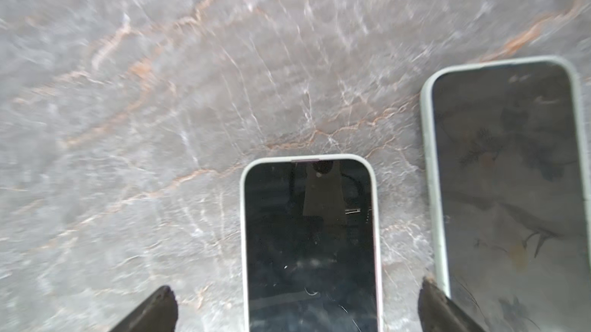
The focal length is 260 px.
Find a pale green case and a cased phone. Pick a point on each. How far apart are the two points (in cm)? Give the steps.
Pale green case: at (512, 208), depth ≈ 13.3 cm
Cased phone: at (311, 243), depth ≈ 14.2 cm
Difference in the image plane ≈ 10.5 cm
Depth difference = 14.2 - 13.3 = 0.9 cm
Distance = √(difference in the image plane² + depth difference²) = √(10.5² + 0.9²) = 10.5 cm
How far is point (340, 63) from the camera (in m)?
0.153
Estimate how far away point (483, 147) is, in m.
0.135
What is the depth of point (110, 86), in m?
0.165
